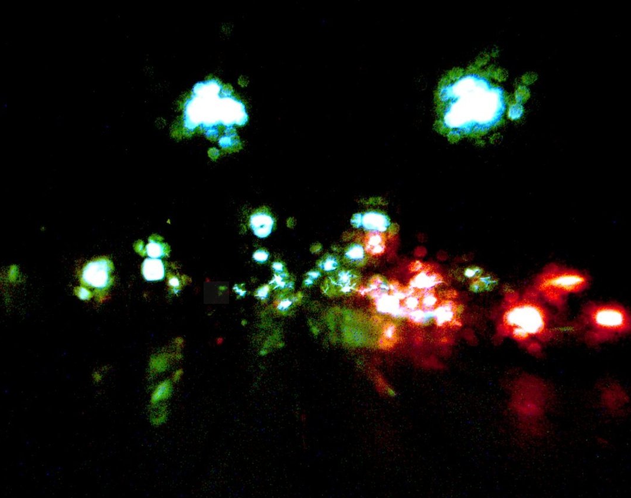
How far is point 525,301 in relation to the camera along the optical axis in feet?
36.4

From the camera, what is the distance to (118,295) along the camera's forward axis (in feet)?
124

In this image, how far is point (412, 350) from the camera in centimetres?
1570

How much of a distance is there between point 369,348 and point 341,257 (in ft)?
145

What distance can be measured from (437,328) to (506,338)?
530 inches

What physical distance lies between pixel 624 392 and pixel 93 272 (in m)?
29.6

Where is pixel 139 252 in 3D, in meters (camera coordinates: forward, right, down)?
(43.21, -14.32, 0.23)

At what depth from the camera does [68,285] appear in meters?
28.9

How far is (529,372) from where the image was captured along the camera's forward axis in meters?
10.9

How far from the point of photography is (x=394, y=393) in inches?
343

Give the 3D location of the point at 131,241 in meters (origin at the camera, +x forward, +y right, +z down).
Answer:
(41.19, -14.28, -0.60)

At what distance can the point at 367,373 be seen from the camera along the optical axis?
11216mm

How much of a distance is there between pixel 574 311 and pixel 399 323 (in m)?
19.7

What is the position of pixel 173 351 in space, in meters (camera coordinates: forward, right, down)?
(17.52, -4.74, 3.42)

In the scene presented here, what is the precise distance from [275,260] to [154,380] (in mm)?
47515

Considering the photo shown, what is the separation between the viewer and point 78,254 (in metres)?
30.5

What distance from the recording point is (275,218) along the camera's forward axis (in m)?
49.7
